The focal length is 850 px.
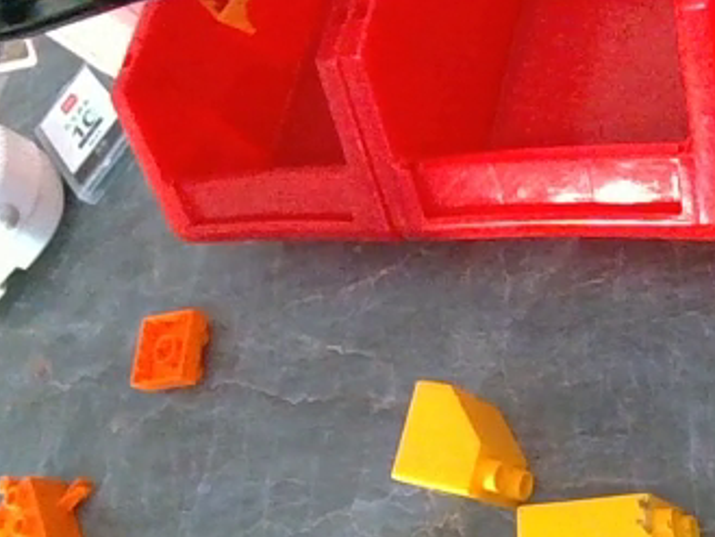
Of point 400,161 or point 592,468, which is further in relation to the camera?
point 400,161

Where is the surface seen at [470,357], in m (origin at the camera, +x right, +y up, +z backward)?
(0.040, -0.031, -0.297)

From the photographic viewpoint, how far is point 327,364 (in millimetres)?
338

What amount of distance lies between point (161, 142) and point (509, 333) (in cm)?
15.8

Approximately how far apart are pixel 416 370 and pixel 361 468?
4.0cm

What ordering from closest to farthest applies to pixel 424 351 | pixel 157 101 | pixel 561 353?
pixel 561 353
pixel 424 351
pixel 157 101

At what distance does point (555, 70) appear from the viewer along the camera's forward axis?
1.043ft

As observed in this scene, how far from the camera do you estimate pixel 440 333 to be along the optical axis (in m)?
0.310

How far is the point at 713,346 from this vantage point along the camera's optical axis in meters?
0.243

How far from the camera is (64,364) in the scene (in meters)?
0.448

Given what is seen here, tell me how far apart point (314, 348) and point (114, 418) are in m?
0.118

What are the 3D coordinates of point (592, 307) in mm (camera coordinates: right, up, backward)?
(78, -13, -275)

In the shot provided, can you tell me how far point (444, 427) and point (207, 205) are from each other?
0.497 ft

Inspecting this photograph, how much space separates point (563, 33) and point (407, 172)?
0.096 m

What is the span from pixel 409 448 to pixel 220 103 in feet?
0.592

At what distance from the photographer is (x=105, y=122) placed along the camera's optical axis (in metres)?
0.493

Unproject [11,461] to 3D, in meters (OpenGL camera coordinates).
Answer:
(-0.168, -0.096, -0.444)

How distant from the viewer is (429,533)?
0.281 m

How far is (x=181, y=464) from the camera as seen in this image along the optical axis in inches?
14.51

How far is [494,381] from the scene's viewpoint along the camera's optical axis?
0.288 meters

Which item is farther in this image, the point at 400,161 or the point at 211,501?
the point at 211,501

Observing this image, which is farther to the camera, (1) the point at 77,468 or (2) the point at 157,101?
(1) the point at 77,468

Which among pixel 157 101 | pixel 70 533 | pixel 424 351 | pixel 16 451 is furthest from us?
pixel 16 451
